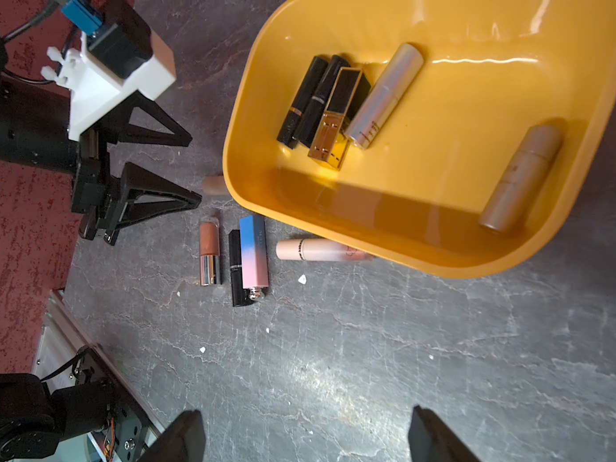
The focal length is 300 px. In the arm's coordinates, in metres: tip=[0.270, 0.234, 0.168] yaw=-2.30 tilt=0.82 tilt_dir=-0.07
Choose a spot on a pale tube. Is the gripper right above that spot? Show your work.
Pale tube: at (315, 249)
Where the gripper would land: (420, 360)
Error right in the image ~ -0.078 m
Error up in the image ~ 0.083 m
Image right, in the arm's axes = (cos(yaw), sin(yaw)) = (cos(-2.30), sin(-2.30)) = (-0.666, -0.746)
Image up, in the arm's axes = (-sin(yaw), cos(yaw)) = (0.746, -0.666)
Move = error right * image right + error up * image up = -0.078 * (-0.666, -0.746) + 0.083 * (0.746, -0.666) = (0.114, 0.003) m
New position = tip + move = (0.270, 0.234) + (0.114, 0.003) = (0.384, 0.237) m
Length of the move = sqrt(0.114**2 + 0.003**2) = 0.114 m
Lined up (within 0.02 m)? 0.114 >= 0.02, so no
